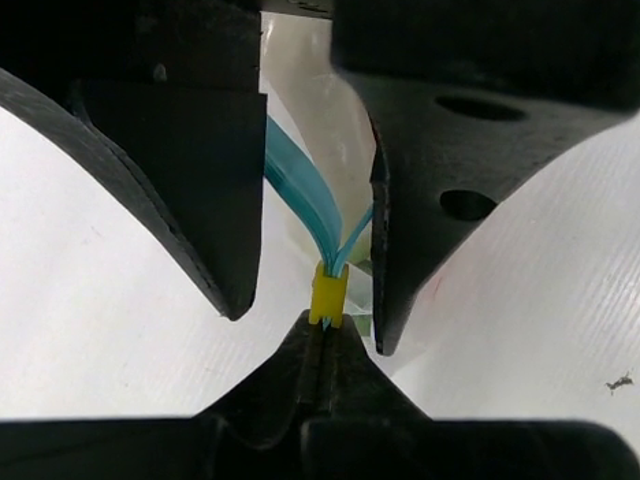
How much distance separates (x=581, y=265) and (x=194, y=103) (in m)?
0.23

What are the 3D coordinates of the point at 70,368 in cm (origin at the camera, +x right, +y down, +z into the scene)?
(-14.9, 7.7, 32.2)

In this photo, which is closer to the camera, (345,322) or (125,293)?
(345,322)

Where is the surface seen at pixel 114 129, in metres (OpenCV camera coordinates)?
(-0.034, -0.018, 0.090)

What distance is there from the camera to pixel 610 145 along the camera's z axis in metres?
0.28

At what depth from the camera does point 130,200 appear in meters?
0.11

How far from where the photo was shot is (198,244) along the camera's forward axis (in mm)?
123

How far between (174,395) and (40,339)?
0.312ft

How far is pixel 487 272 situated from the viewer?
0.28 m

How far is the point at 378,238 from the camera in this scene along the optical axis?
102mm

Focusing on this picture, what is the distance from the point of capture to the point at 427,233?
0.09 m

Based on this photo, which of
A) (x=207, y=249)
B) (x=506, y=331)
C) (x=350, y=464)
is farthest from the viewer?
(x=506, y=331)

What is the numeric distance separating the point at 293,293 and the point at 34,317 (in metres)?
0.16

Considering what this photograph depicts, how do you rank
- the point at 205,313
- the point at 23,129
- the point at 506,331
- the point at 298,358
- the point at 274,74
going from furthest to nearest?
the point at 23,129
the point at 205,313
the point at 506,331
the point at 274,74
the point at 298,358

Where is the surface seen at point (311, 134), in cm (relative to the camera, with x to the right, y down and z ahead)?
(-0.3, -4.1, 21.3)

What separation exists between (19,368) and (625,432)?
1.122 ft

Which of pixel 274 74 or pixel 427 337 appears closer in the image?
pixel 274 74

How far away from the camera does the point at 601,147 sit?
278 millimetres

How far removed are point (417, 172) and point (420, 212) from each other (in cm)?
1.2

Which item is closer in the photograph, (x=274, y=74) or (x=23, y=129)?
(x=274, y=74)

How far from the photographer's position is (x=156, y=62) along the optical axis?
0.10m

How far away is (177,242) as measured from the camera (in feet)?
0.40

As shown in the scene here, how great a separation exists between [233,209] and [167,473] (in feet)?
0.35
